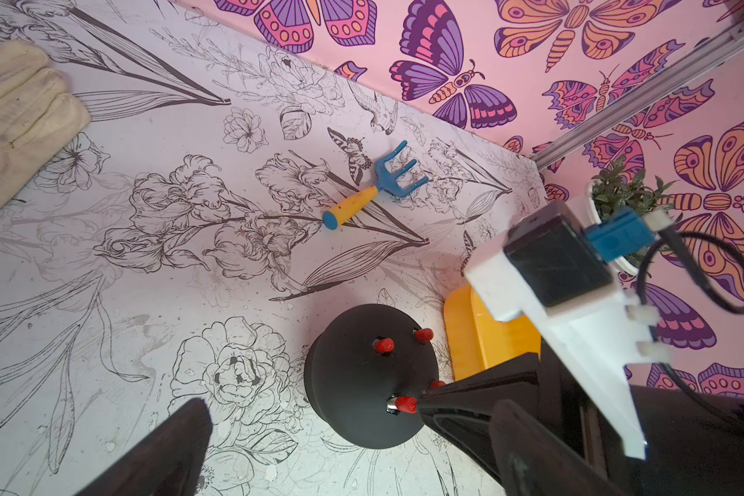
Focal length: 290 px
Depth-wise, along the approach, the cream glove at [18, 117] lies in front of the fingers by 21.1 centimetres.
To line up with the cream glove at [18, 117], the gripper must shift left.
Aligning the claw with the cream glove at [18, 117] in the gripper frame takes 29.0 centimetres to the left and 7.4 centimetres up.
